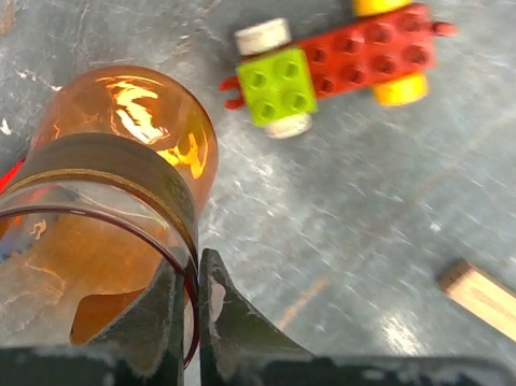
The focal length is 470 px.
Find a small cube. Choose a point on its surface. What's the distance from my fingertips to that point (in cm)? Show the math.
Where the fingertips would meet: pixel (192, 256), depth ≈ 14.9 cm
Small cube: pixel (485, 298), depth ≈ 30.5 cm
Ahead = object depth - fingertip depth = 30.5 - 14.9 = 15.6 cm
Right of the fingertips ≈ 19.0 cm
Down from the fingertips ≈ 4.7 cm
Straight-line distance = sqrt(ahead^2 + right^2 + down^2) = sqrt(15.6^2 + 19.0^2 + 4.7^2) = 25.0 cm
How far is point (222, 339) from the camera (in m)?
0.077
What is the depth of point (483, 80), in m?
0.263
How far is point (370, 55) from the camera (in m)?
0.239
